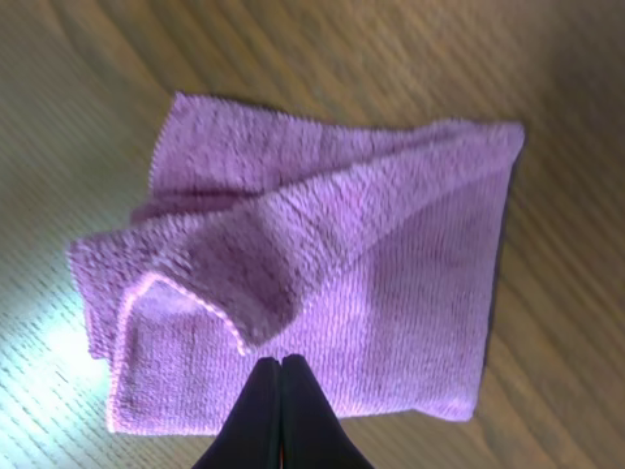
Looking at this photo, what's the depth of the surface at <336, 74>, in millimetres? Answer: 180 millimetres
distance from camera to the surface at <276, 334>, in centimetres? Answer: 16.0 centimetres
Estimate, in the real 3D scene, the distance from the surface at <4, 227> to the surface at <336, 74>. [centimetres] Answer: 16.2 centimetres
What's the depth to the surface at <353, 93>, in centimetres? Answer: 18.2 centimetres
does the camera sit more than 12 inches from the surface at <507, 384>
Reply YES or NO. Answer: NO
